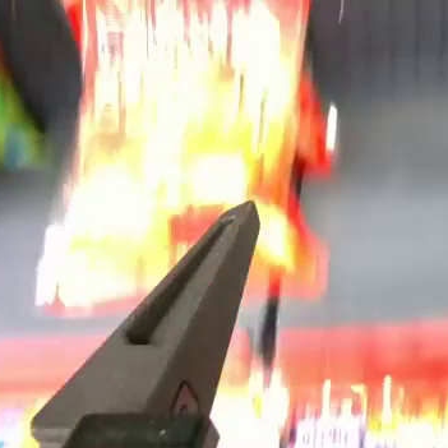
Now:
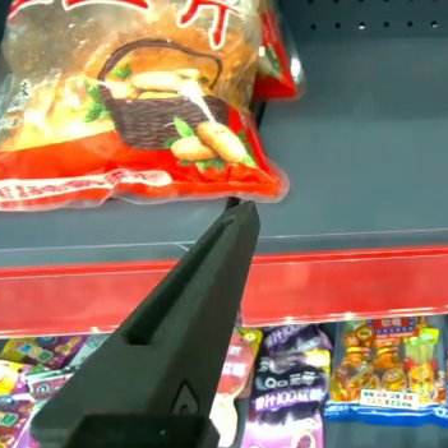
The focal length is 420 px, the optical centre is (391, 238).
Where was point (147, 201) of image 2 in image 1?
hidden
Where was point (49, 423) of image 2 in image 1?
on the gripper
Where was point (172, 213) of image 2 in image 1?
hidden
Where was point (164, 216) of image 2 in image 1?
hidden
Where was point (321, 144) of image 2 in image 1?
[358, 212]
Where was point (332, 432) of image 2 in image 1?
out of view
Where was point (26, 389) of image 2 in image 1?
hidden
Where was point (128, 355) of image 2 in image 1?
on the gripper
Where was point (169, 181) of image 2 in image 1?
hidden
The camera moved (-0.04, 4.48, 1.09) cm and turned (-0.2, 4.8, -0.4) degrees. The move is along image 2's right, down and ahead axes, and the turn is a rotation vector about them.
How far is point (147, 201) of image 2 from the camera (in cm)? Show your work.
Match in image 1: hidden, so can't triangulate
Depth ≈ 24.5 cm
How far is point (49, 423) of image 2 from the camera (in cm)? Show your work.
Match in image 1: it moves with the camera, so can't triangulate
Depth ≈ 6.2 cm
